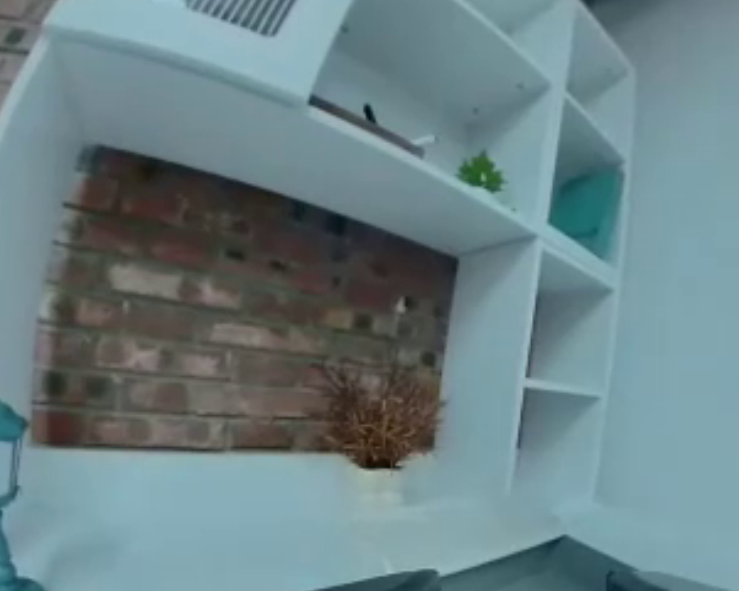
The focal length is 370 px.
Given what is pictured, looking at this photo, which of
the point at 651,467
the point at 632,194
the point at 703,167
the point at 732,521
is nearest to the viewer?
the point at 732,521

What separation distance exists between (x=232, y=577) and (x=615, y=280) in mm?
845

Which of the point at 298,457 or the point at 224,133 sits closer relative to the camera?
the point at 224,133

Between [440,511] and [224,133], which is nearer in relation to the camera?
[440,511]

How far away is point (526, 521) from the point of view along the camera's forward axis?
36.2cm

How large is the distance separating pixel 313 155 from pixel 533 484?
798 mm

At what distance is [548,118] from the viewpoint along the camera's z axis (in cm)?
63.7

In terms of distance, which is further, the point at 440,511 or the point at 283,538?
the point at 283,538

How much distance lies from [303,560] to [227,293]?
17.71 inches

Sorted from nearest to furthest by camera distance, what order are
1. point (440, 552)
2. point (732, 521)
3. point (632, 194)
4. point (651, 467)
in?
point (440, 552), point (732, 521), point (651, 467), point (632, 194)

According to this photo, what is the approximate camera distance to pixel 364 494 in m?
0.54

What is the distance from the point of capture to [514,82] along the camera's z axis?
0.68m

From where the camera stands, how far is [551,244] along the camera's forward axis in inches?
23.89

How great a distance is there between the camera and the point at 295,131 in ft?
1.58

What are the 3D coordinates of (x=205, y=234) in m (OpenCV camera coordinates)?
(-0.280, -0.108, 0.679)

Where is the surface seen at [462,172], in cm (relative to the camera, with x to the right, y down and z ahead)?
(14.4, -21.0, 62.4)

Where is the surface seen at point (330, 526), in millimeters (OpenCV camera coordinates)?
(-80, 329, 504)

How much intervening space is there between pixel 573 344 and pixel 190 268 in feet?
2.53

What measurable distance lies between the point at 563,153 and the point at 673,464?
2.500 ft

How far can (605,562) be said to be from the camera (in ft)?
0.88

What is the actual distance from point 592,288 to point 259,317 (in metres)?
0.68

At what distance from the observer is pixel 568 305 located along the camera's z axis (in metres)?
0.80

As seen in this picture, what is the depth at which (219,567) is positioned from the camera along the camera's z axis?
0.37 metres
